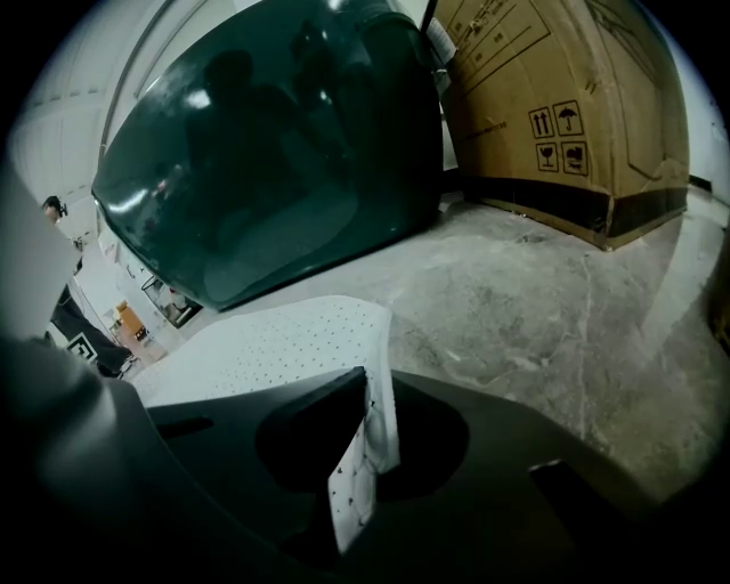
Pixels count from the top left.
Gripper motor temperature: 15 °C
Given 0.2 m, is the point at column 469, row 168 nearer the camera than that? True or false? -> False
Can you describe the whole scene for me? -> A wide-angle view shows a pale, marbled surface with a large glossy object and a cardboard box standing on it. A dotted white piece of material is at the gripper in the foreground. A person is partly visible at the left edge, with other items in the background.
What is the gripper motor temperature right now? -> 15 °C
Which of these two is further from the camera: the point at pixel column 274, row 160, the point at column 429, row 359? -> The point at pixel column 274, row 160
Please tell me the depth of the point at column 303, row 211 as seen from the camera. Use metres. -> ~0.293 m
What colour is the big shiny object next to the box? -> Dark green
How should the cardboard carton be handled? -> Keep it upright and dry, and move it gently, since its printed symbols mark it as fragile.
